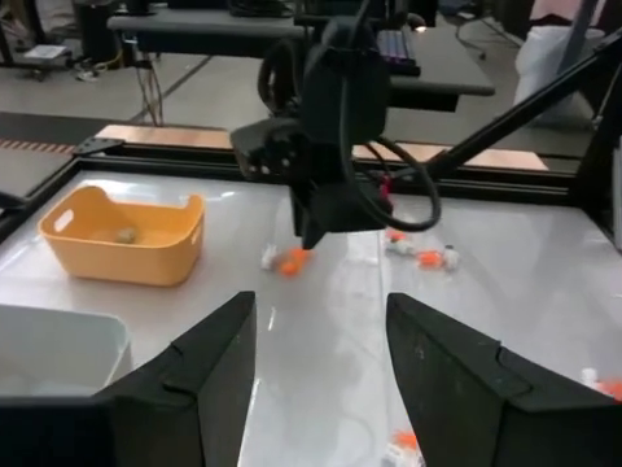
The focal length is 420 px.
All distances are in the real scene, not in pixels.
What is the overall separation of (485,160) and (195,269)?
1.602 ft

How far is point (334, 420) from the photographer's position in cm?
31.3

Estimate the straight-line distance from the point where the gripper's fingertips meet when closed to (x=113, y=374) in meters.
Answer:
0.190

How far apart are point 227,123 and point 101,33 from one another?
195.0cm

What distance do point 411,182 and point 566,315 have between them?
0.827ft

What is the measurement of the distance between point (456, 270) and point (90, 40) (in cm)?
427.3

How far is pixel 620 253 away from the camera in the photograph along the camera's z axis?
0.513 m

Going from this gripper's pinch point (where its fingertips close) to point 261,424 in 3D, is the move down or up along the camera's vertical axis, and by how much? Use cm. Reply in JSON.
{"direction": "down", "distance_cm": 12.2}

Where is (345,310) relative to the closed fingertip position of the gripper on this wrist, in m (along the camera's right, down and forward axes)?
(0.029, 0.054, 0.297)

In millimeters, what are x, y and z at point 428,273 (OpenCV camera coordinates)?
(126, 43, 461)

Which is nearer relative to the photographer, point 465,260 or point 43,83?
point 465,260

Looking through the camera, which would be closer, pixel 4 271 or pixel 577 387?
pixel 577 387

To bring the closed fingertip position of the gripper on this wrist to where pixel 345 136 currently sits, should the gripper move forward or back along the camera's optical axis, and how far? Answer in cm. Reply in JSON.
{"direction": "forward", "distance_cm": 17.7}

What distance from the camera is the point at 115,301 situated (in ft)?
1.307

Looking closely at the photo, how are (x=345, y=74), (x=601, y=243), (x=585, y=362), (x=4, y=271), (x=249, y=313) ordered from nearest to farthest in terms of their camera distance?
(x=249, y=313) < (x=345, y=74) < (x=585, y=362) < (x=4, y=271) < (x=601, y=243)

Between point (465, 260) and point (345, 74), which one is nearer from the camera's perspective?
point (345, 74)

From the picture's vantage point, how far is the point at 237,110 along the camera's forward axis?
9.844 feet

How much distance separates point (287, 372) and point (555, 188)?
1.560 feet

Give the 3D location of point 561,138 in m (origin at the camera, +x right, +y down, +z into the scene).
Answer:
(1.657, -0.631, 2.874)

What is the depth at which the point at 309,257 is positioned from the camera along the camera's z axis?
469 millimetres

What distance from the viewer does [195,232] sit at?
1.352ft

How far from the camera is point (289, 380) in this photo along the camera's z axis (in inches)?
13.34

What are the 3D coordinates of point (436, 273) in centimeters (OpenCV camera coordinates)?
(13.4, 4.3, 46.2)

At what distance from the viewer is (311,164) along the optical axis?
364 mm

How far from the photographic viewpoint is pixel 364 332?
1.265 feet

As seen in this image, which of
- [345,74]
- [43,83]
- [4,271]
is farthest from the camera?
[43,83]

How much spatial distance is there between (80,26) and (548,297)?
434.0 centimetres
